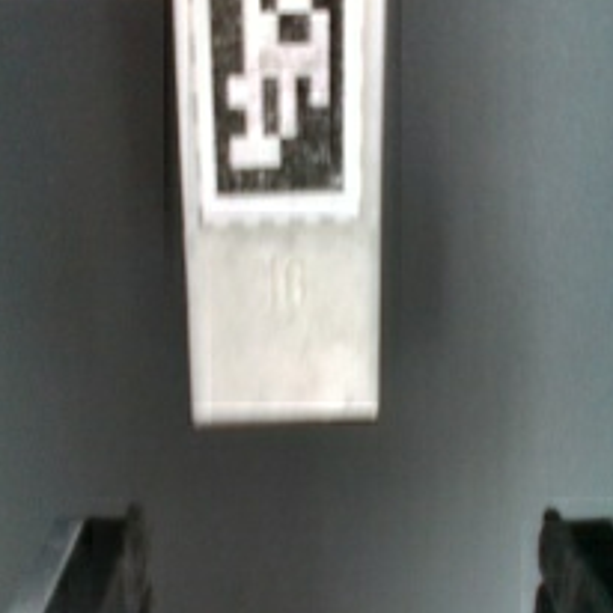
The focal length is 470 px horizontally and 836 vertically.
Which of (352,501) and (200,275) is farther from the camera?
(352,501)

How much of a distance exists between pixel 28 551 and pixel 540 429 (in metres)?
0.126

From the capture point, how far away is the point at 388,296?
0.359ft

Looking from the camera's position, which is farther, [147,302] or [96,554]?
[147,302]

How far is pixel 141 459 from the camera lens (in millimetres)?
113

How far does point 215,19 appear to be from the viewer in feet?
0.222

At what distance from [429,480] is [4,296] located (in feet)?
0.334

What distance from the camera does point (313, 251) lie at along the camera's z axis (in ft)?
0.241

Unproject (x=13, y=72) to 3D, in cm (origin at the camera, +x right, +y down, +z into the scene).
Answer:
(-6.1, -2.7, 9.8)

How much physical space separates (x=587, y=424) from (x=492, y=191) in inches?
1.68

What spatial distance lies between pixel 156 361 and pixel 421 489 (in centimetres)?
6.6

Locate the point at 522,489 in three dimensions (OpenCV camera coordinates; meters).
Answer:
(0.054, 0.026, 0.118)

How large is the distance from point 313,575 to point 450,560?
0.115ft

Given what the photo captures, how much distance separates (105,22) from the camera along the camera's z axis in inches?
3.85

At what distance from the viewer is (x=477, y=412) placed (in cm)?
11.5

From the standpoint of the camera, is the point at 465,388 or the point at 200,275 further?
the point at 465,388

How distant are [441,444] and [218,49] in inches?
3.05

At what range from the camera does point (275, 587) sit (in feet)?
0.388

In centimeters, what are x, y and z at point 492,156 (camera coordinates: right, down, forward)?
(4.2, -1.9, 10.5)

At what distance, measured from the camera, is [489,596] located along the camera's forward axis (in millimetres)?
122

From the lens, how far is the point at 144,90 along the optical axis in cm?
10.0
